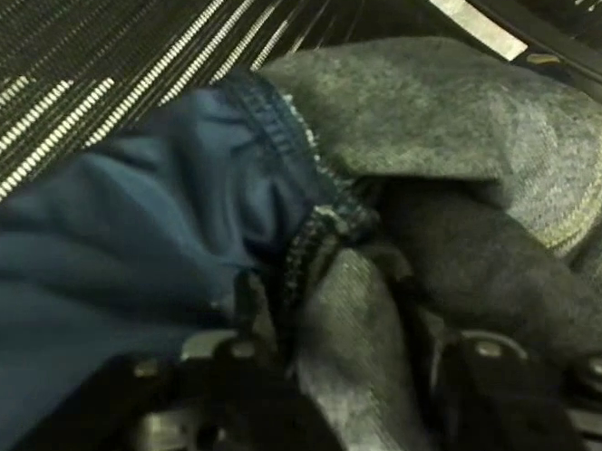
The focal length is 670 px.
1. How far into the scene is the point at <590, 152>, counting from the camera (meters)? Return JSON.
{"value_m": 0.196}
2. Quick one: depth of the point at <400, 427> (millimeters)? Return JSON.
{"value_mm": 131}
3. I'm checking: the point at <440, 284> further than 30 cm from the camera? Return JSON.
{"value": false}
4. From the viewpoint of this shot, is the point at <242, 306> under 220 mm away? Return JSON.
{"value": true}
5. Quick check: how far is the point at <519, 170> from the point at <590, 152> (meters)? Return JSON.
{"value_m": 0.026}
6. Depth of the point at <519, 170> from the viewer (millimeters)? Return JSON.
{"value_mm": 183}
